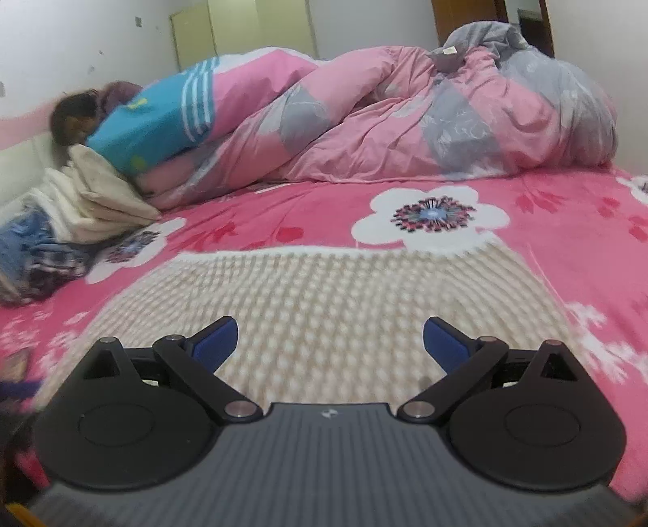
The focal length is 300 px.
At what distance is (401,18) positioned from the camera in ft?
6.295

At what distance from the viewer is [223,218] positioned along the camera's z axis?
1.990 feet

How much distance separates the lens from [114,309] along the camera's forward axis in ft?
0.898

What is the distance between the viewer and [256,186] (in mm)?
758

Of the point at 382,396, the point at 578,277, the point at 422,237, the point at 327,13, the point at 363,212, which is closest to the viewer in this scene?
the point at 382,396

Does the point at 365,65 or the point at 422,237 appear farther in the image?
the point at 365,65

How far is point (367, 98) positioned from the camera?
0.751 m

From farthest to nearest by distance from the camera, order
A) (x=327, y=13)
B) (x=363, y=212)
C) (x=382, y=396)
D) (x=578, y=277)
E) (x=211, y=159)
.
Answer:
(x=327, y=13)
(x=211, y=159)
(x=363, y=212)
(x=578, y=277)
(x=382, y=396)

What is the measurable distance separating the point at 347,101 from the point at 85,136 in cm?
95.8

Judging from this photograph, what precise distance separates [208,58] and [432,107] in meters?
1.992

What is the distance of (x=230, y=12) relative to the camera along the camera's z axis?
165.1 cm

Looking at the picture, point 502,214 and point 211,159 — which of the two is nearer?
point 502,214

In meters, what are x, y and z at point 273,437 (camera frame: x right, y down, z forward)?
(-0.010, 0.035, 0.048)

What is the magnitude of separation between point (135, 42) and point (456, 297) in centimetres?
226.1

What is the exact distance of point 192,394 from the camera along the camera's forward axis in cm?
6.1

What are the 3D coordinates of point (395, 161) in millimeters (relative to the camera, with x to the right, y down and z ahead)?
(137, -182, 597)

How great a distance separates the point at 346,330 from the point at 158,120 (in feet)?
2.159

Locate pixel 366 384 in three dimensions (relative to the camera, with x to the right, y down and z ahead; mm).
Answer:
(23, 84, 175)

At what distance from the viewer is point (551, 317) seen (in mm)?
172

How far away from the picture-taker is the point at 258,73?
656 millimetres

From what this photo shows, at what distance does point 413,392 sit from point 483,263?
143 mm

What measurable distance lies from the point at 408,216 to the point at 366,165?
0.675ft

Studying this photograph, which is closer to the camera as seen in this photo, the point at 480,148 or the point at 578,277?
the point at 578,277
